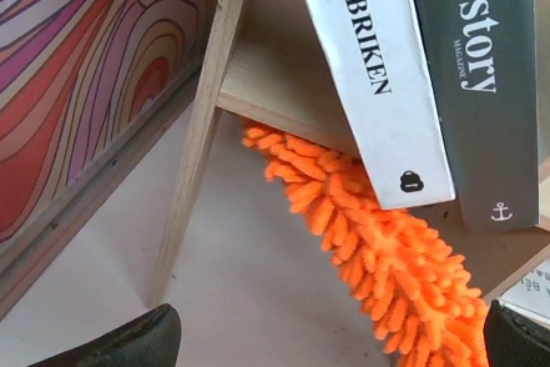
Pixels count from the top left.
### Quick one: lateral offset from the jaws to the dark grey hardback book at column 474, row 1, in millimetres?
Right by 50 mm.

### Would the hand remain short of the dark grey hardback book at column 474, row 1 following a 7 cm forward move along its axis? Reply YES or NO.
YES.

